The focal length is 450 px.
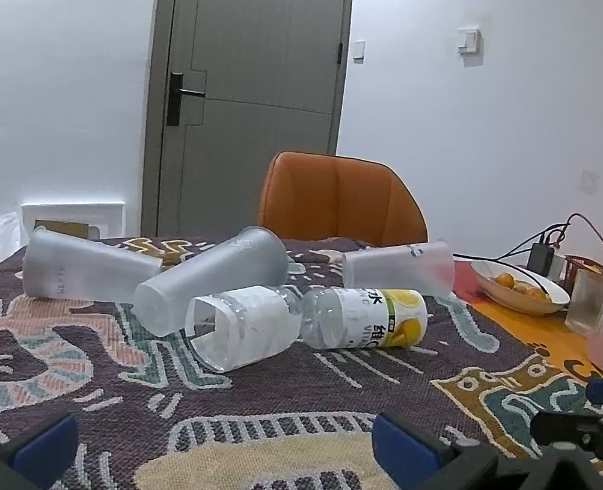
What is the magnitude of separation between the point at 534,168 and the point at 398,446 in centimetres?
119.9

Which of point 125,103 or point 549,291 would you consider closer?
point 549,291

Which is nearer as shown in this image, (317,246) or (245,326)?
(245,326)

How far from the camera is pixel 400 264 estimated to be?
24.32 inches

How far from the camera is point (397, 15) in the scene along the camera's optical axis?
164.1 cm

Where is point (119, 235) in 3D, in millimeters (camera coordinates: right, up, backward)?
(-779, 52, -1827)

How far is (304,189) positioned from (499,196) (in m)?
0.596

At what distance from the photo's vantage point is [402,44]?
163.3cm

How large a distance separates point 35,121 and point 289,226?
1272 mm

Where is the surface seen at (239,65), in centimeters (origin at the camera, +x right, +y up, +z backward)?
(-24.5, 80.1, -185.9)

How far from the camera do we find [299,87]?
6.544 feet

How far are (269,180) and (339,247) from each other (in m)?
0.285

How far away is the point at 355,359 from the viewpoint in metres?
0.448

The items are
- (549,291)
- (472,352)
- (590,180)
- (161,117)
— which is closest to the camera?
(472,352)

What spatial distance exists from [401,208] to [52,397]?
3.333ft

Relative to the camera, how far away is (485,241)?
4.204 feet

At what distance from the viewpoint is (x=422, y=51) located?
5.004 ft

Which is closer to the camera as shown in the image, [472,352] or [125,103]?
[472,352]

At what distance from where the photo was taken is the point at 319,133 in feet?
6.897

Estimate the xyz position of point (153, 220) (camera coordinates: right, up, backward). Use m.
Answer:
(-0.648, 0.118, -1.897)

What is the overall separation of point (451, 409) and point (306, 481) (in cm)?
17.3

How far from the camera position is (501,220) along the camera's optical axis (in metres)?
1.223

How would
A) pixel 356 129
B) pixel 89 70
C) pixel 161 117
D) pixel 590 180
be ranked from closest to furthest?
1. pixel 590 180
2. pixel 89 70
3. pixel 161 117
4. pixel 356 129
